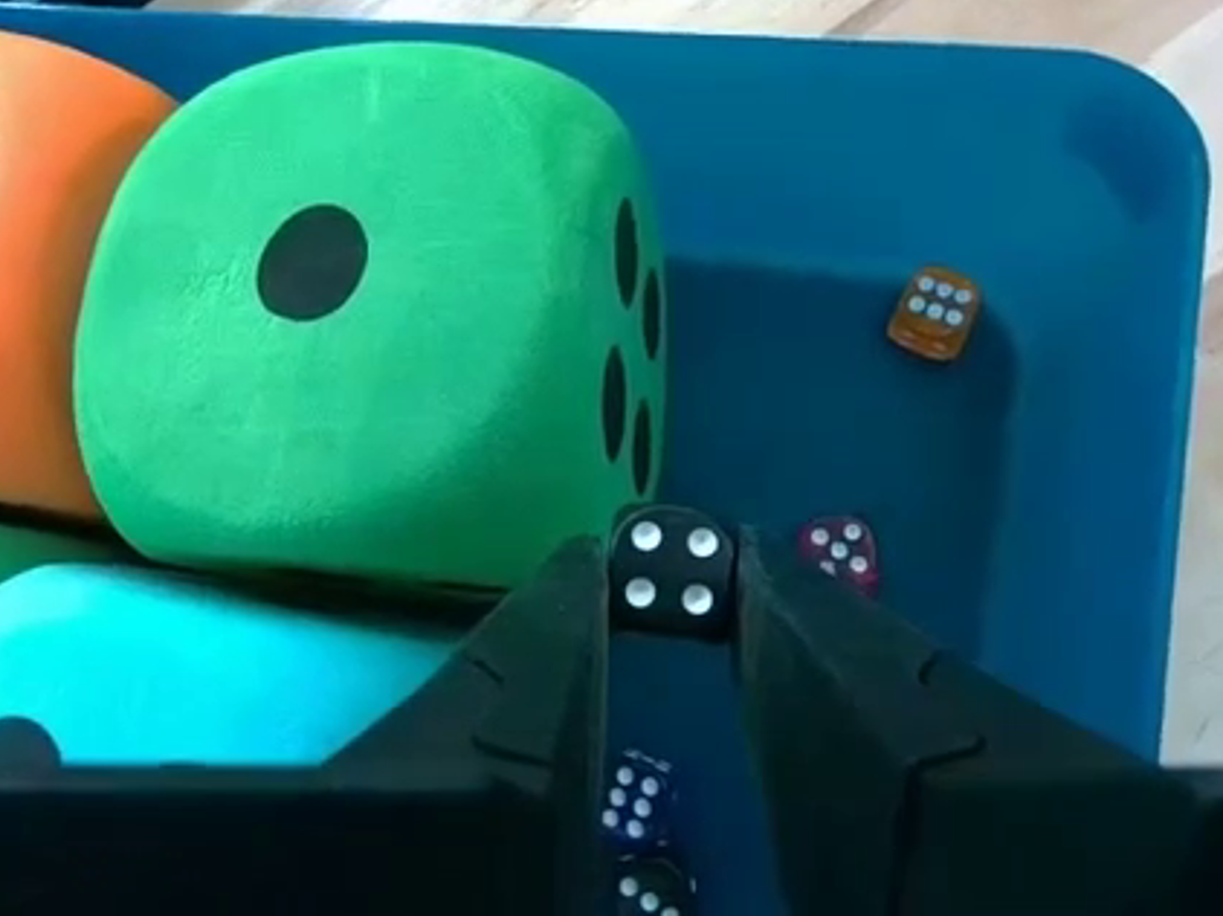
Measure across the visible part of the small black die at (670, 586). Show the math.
Actual size ≈ 1.3 cm
Edges: (667, 633), (676, 509)
Size in the image = √((676 − 667)² + (633 − 509)²) = 124 px
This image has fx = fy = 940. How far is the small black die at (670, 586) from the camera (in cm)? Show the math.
Depth = focal length × actual size / size in the image = 940 × 1.3 / 124 = 9.9 cm
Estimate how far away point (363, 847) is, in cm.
3.5
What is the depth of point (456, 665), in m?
0.07
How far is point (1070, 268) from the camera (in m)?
0.16
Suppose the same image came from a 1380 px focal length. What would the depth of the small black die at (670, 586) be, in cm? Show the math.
Depth = focal length × actual size / size in the image = 1380 × 1.3 / 124 = 14.5 cm
